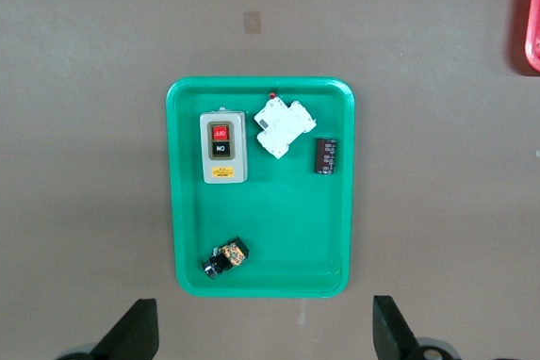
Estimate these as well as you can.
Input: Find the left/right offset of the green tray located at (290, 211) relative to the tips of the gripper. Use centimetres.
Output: 1.0 centimetres to the right
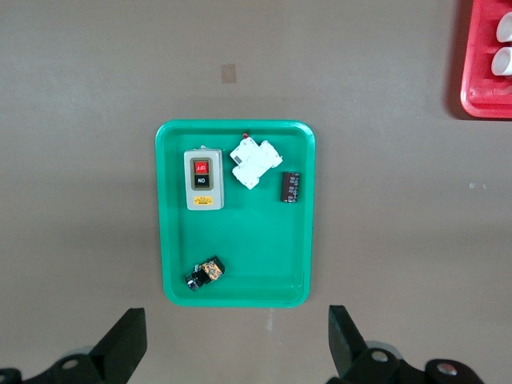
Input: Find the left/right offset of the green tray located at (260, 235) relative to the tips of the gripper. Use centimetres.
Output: 1.3 centimetres to the right
